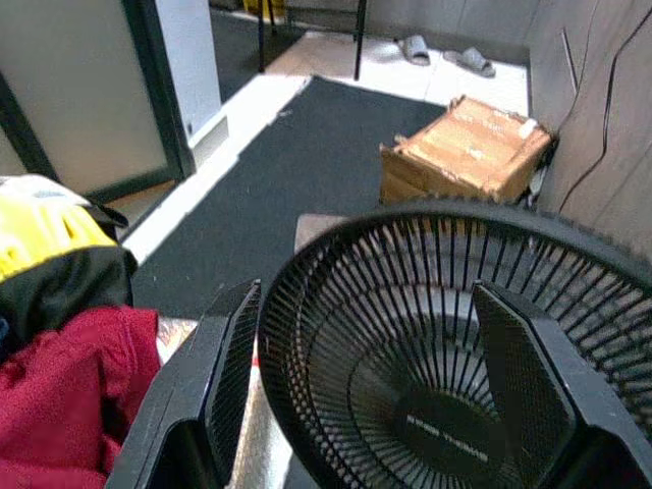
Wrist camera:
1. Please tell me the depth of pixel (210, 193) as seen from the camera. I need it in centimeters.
Close to 110 centimeters.
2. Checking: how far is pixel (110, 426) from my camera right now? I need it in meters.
Close to 0.23 meters.
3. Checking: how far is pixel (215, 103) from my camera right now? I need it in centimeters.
I'd say 114 centimeters.
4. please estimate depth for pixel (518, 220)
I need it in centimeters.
21 centimeters or so.
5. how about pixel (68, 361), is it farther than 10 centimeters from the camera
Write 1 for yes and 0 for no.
1
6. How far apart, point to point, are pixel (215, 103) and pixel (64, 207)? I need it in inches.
It's about 35 inches.
